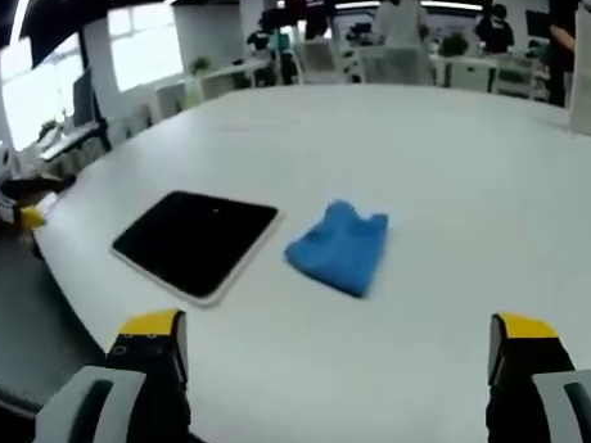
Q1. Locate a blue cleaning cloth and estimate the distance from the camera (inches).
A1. (x=338, y=247), 11 in

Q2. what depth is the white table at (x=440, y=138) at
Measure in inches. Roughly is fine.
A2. 19

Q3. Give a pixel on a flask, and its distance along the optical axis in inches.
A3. no flask visible

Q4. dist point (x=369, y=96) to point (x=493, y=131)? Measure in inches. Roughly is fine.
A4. 18

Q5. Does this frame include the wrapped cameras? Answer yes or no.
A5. no

